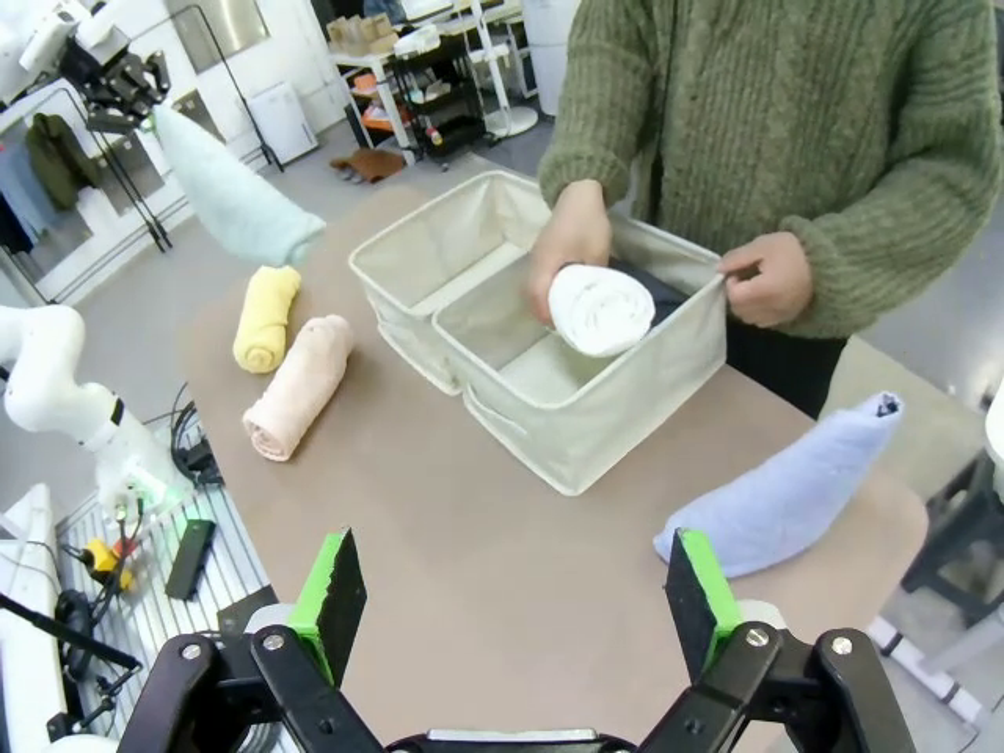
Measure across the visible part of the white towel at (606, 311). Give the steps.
Physical span ≈ 10.2 cm
Edges: (551, 311), (654, 311)
Span in the image = 654 - 551 = 103 px
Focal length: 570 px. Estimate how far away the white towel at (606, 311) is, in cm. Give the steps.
Depth = focal length · physical span / span in the image = 570 · 10.2 / 103 = 56.4 cm
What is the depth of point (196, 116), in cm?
351.7
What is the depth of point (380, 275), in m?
0.823
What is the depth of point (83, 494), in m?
2.158
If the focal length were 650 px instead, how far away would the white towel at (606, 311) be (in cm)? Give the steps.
Depth = focal length · physical span / span in the image = 650 · 10.2 / 103 = 64.4 cm
